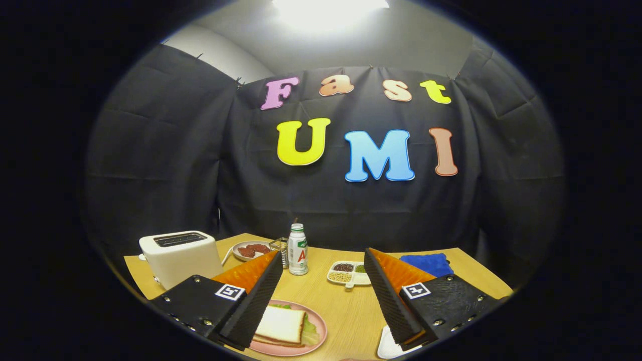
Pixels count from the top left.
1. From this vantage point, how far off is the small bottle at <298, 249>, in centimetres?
41.6
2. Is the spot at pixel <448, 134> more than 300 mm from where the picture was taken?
yes
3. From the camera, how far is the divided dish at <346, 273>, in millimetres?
418
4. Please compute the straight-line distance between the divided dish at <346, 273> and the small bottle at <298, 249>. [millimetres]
175
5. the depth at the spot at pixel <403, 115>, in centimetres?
70.7
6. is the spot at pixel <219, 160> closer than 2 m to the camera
yes
